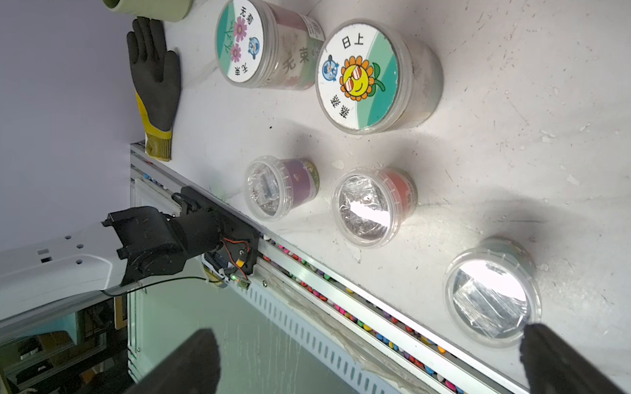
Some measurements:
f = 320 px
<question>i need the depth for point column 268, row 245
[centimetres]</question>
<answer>Estimated at 50.2 cm.</answer>
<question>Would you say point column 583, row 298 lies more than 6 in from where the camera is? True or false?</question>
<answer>True.</answer>
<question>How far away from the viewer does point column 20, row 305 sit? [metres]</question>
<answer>About 0.401 m.</answer>
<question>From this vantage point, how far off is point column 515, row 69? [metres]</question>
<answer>0.236 m from the camera.</answer>
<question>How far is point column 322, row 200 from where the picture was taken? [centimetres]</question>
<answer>Approximately 40.9 cm.</answer>
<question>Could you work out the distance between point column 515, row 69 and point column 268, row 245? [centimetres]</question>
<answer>Approximately 38.7 cm.</answer>
